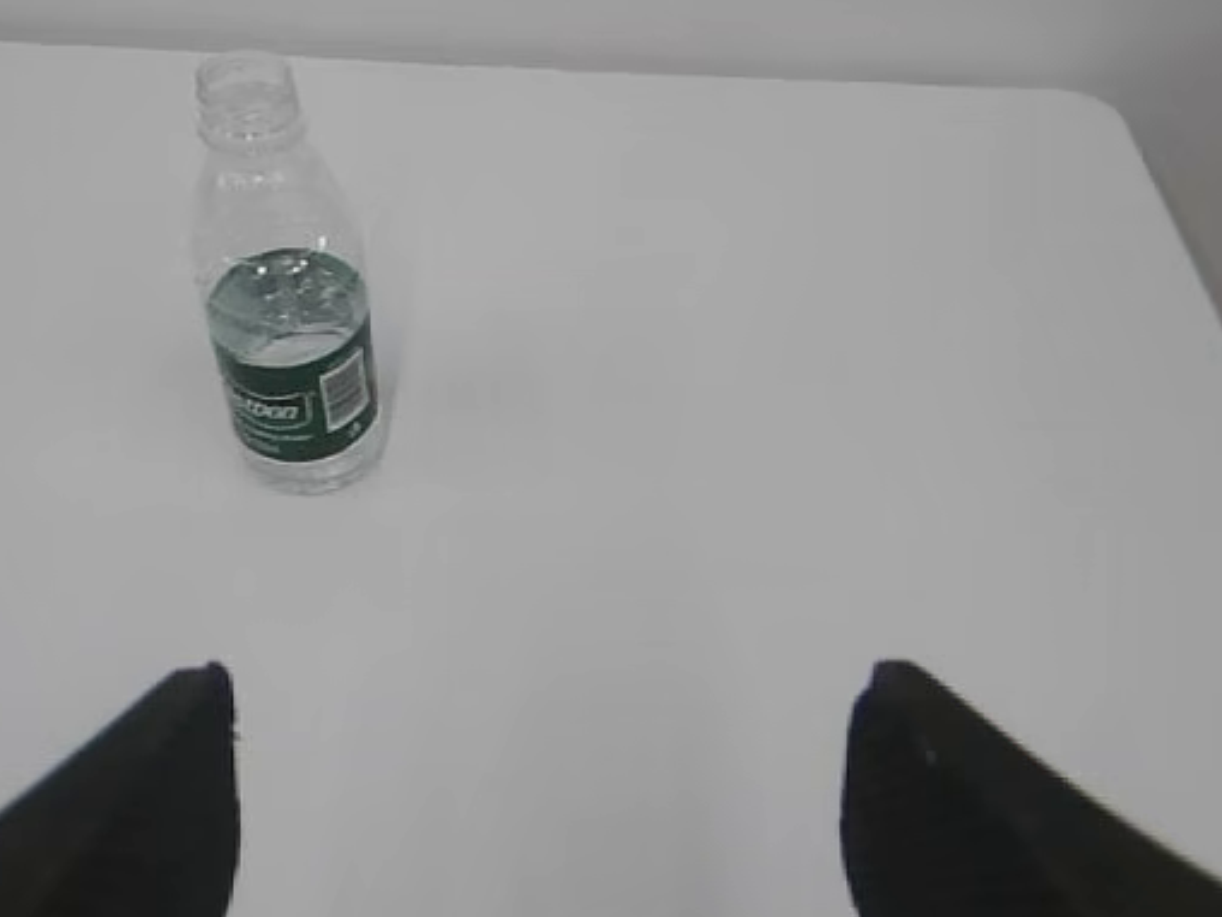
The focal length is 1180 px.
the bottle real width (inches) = 2
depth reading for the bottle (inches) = 15
